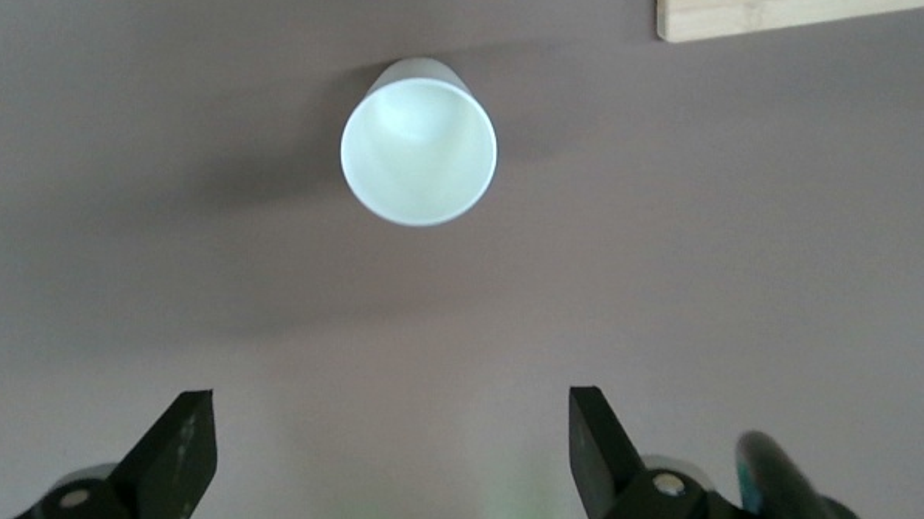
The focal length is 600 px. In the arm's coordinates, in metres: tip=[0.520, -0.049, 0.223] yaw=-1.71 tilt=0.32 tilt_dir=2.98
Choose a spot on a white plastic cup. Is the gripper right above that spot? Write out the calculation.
White plastic cup: at (419, 141)
Spot straight below the gripper: (411, 123)
Gap right in the picture ≈ 0.005 m
Gap up in the picture ≈ -0.010 m
Picture right, in the arm's axes = (cos(yaw), sin(yaw)) = (cos(-1.71), sin(-1.71)) = (-0.139, -0.990)
Picture up, in the arm's axes = (-sin(yaw), cos(yaw)) = (0.990, -0.139)
Move = gap right × picture right + gap up × picture up = 0.005 × (-0.139, -0.990) + (-0.010) × (0.990, -0.139) = (-0.011, -0.004) m
New position = tip + move = (0.520, -0.049) + (-0.011, -0.004) = (0.509, -0.053) m
Distance to move = √((-0.011)² + (-0.004)²) = 0.012 m
Lined up (within 0.02 m)? 0.012 < 0.02, so yes
